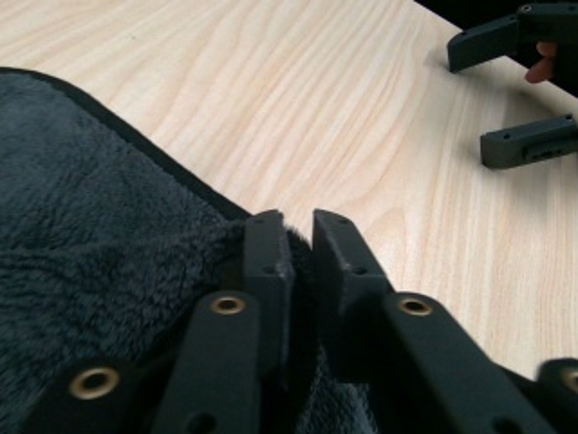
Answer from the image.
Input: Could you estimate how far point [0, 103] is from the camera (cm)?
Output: ~13.5 cm
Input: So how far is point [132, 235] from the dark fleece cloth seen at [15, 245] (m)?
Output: ~0.029 m
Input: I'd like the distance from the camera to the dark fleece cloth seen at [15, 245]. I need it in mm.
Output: ~94 mm
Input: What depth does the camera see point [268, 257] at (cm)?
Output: ~8.3 cm
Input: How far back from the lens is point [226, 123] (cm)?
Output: ~17.6 cm
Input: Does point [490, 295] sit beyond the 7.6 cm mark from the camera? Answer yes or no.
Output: yes
